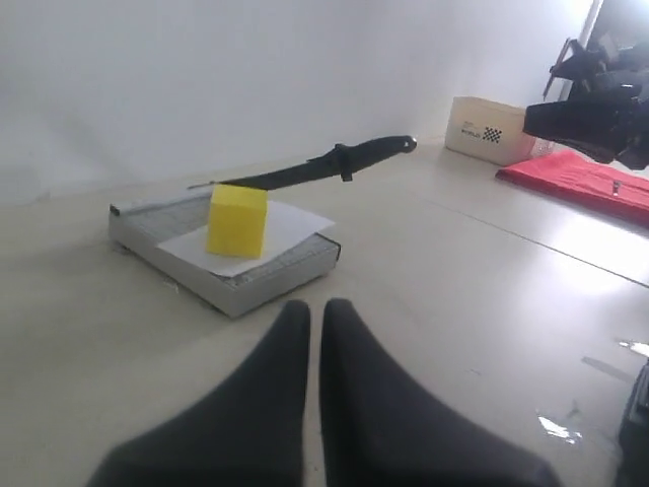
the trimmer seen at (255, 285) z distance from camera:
0.526 m
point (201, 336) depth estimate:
0.483 m
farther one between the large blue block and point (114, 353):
not in view
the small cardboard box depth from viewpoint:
1.542 m
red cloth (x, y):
(588, 183)
